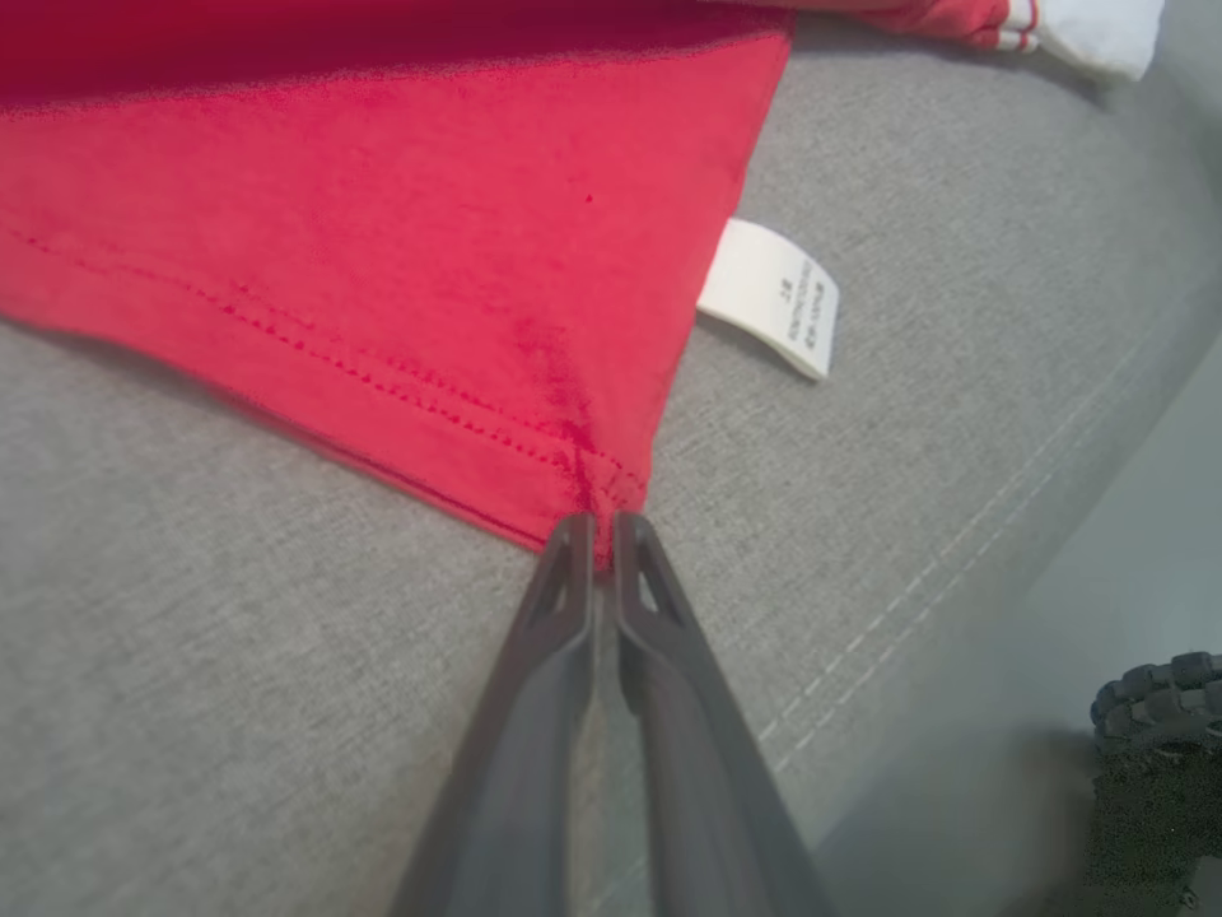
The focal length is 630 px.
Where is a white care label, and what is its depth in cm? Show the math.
Pixel: (775, 297)
Endpoints: (714, 257), (834, 331)
Apparent size = √((834 − 714)² + (331 − 257)²) = 141 px
True size ≈ 2.9 cm
Depth = focal length × true size ÷ apparent size = 630 × 2.9 ÷ 141 = 13.0 cm
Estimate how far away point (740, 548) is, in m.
0.11
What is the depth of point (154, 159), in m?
0.11
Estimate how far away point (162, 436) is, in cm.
9.0
